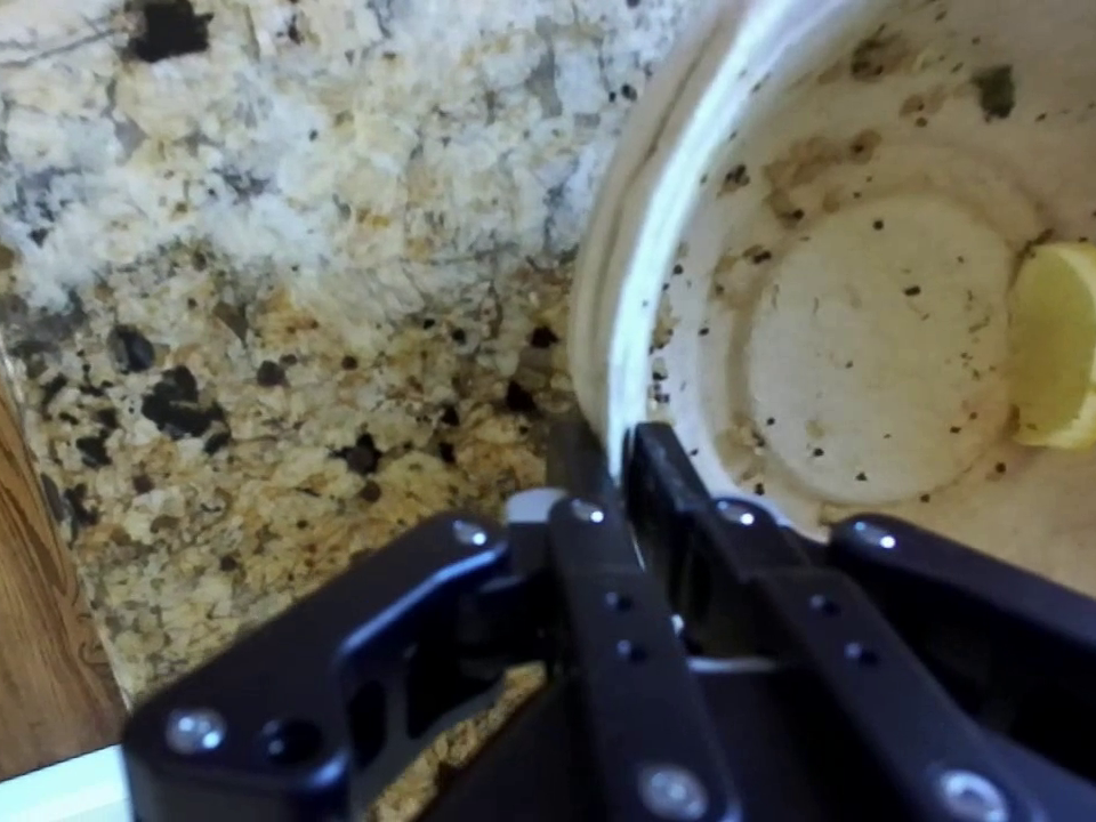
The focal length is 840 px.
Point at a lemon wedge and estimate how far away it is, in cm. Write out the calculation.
Position in the image: (1072, 344)
Edges: (1069, 242), (1069, 450)
Size in the image = 450 - 242 = 208 px
Real size: about 5.2 cm
Distance from the camera = focal length * real size / size in the image = 840 * 5.2 / 208 = 21.0 cm
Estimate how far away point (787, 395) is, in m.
0.23
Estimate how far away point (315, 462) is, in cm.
22.9
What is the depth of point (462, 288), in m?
0.23
